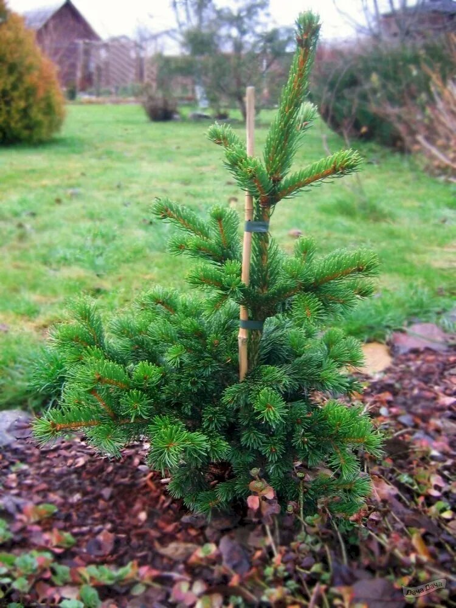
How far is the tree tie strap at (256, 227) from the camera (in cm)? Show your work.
Edges: (244, 226), (268, 227)
Physical size ≈ 6.9 cm
Apparent size = sqrt((268 - 244)^2 + (227 - 226)^2) = 24 px
Focal length ≈ 570 px
Distance from the camera = focal length * physical size / apparent size = 570 * 6.9 / 24 = 163.9 cm
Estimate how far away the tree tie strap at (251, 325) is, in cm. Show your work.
Edges: (239, 324), (263, 326)
Physical size ≈ 7.3 cm
Apparent size = sqrt((263 - 239)^2 + (326 - 324)^2) = 24 px
Distance from the camera = focal length * physical size / apparent size = 570 * 7.3 / 24 = 173.4 cm
